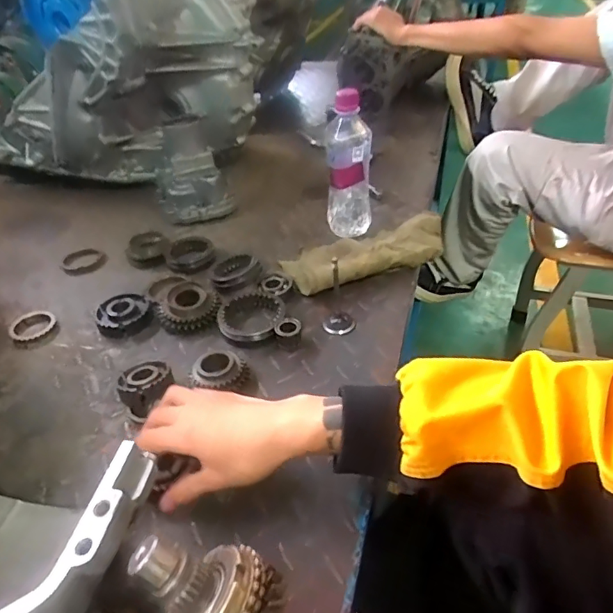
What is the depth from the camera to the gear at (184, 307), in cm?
60.4
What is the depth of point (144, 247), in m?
0.70
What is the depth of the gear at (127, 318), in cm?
61.8
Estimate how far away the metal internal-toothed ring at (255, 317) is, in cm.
58.5
